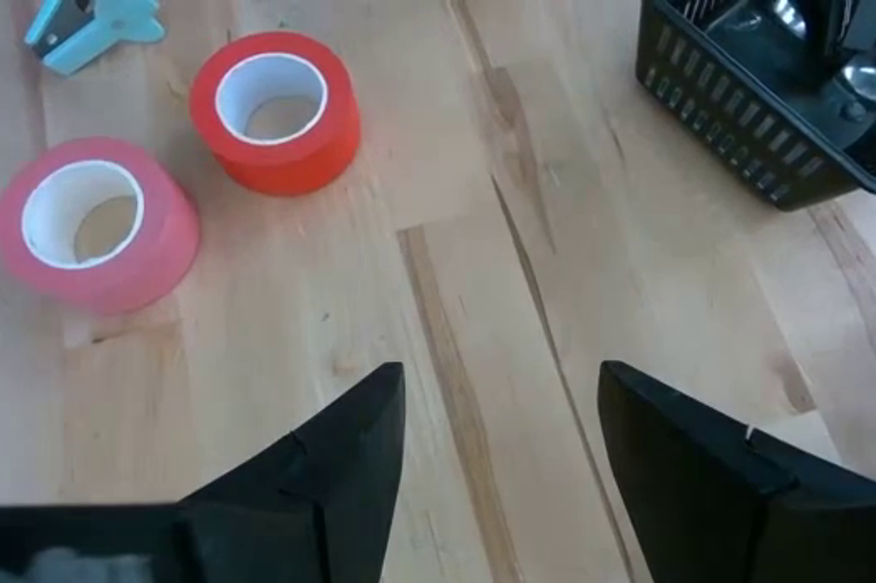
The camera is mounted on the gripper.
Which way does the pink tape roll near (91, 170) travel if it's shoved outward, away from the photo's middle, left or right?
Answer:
Left
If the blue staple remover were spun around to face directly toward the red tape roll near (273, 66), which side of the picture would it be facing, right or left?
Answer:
Right
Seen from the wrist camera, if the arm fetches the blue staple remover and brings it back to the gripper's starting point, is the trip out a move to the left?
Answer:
Yes
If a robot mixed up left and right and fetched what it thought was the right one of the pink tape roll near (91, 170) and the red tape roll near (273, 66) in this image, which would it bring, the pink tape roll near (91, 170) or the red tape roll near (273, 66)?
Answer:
The pink tape roll
